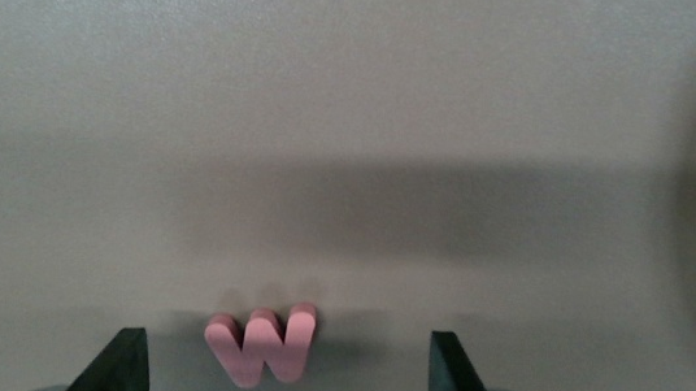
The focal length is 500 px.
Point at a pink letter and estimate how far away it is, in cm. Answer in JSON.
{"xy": [240, 352], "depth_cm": 16.3}
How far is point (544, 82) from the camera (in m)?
0.157
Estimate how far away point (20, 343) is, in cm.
17.0
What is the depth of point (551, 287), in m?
0.167
